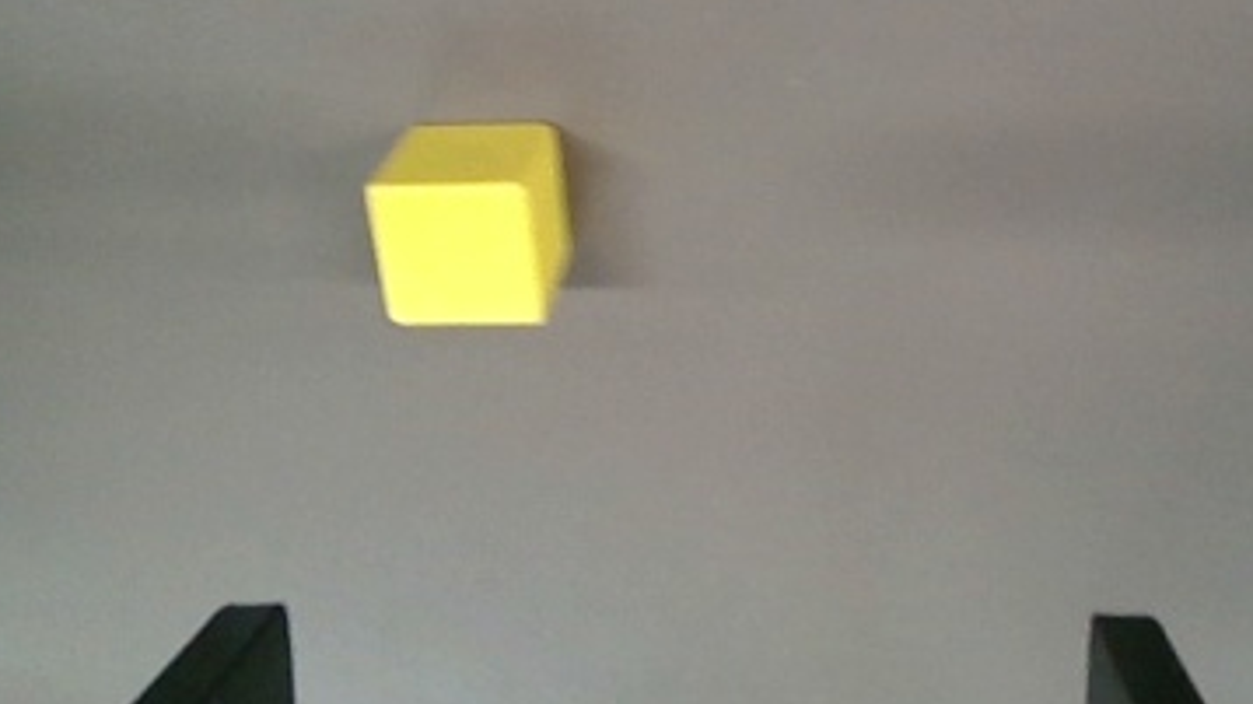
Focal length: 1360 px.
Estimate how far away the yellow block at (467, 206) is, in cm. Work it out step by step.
Actual span ≈ 6.6 cm
Endpoints: (467, 124), (467, 323)
Span in the image = 323 − 124 = 199 px
Distance from the camera = focal length × actual span ÷ span in the image = 1360 × 6.6 ÷ 199 = 45.1 cm
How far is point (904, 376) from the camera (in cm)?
48.4
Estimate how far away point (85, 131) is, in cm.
45.9
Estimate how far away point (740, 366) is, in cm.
48.5
